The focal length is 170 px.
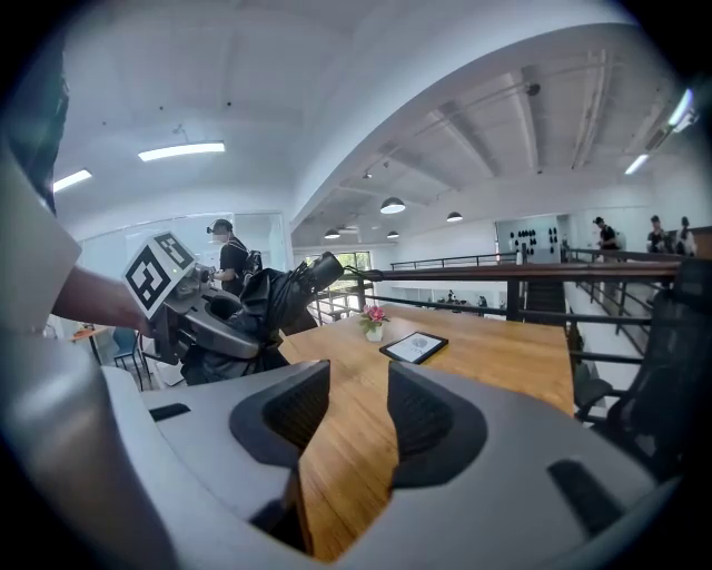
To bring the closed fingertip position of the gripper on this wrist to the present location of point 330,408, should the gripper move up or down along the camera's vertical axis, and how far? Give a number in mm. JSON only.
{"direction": "down", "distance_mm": 240}

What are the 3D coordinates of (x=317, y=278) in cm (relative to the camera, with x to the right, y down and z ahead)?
(-5.3, -0.5, 21.4)

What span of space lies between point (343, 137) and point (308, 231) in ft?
13.601

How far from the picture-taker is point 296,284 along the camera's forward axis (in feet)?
0.677

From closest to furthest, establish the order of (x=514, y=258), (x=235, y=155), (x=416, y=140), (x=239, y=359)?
(x=239, y=359), (x=235, y=155), (x=416, y=140), (x=514, y=258)

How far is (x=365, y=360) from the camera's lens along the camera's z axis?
53.1 centimetres

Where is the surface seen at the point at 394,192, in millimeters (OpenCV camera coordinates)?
(1113, -2809, 4805)

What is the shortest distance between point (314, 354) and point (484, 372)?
0.560m

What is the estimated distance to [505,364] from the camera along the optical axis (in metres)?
0.355

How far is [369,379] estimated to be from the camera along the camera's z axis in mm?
432

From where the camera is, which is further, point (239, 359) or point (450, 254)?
point (450, 254)

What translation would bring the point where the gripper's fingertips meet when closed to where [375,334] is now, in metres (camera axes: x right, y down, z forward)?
(0.072, 0.147, 0.522)

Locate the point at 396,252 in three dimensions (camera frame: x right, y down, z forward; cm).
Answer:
(156.5, -124.5, 676.0)

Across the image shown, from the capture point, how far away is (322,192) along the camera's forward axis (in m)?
2.112

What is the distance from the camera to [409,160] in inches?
137.35

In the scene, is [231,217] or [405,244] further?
[405,244]

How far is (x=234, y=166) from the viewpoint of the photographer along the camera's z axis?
238.5 cm

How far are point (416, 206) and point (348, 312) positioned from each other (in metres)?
5.633

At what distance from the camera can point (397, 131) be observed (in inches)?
43.07

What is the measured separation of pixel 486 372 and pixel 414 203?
6056mm

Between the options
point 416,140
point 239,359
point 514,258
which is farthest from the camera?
point 514,258

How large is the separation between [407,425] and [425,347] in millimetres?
509

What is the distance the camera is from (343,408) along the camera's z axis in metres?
0.334

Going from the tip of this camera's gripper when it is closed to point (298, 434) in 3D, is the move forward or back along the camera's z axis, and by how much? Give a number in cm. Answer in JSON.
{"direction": "back", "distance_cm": 3.5}

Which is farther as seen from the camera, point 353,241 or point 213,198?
point 353,241

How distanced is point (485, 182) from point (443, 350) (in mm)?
6178

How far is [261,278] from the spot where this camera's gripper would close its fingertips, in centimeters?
16.5
